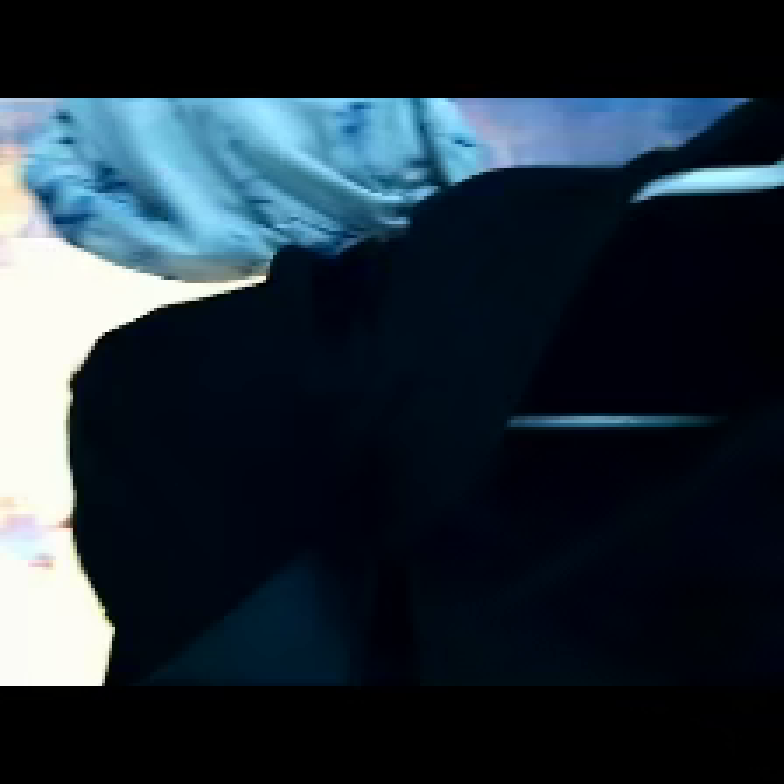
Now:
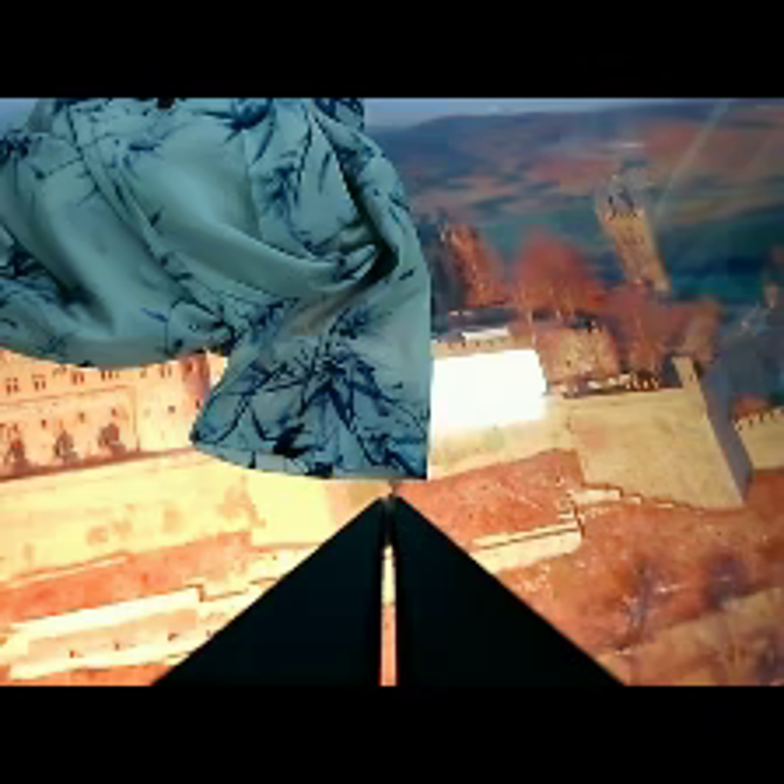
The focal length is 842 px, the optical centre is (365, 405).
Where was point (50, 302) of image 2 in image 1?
[134, 216]
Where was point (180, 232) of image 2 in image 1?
[259, 158]
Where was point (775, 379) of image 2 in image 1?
out of view
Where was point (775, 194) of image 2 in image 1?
out of view
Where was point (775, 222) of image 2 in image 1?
out of view
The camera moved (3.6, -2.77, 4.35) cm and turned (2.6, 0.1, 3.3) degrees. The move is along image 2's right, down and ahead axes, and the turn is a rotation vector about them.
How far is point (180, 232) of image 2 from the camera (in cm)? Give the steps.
In image 1: (259, 158)
Lens distortion: small
Corrected for the turn = (259, 158) rotated by (-2.6, -0.1, -3.3) degrees = (246, 205)
Disparity in x = 246 - 180 = 66 px
Pixels from centre = 246 - 365 = -119 px
Depth = (focal length * move right - pixels from centre * move ahead) / disparity = (842 * 3.6 - (-119) * 4.35) / 66 = (3031.2 - (-517.65)) / 66 = 3548.85 / 66 = 53.8 cm
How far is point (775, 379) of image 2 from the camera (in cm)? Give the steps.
In image 1: out of view, so can't triangulate
Estimated depth: about 63.3 cm
